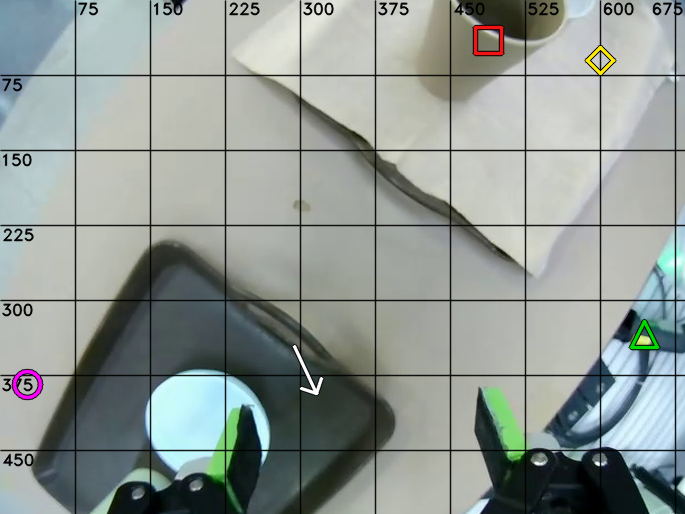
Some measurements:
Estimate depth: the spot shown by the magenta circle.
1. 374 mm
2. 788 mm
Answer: 1. 374 mm
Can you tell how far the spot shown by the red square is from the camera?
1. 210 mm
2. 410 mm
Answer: 1. 210 mm
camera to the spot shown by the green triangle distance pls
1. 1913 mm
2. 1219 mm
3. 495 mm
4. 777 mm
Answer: 3. 495 mm
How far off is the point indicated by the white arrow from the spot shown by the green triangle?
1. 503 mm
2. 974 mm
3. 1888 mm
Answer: 1. 503 mm
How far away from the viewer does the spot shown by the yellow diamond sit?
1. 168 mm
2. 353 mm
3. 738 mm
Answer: 2. 353 mm
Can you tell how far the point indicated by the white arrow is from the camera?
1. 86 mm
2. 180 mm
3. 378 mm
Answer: 3. 378 mm
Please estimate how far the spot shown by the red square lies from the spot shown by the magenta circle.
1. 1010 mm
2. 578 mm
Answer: 2. 578 mm
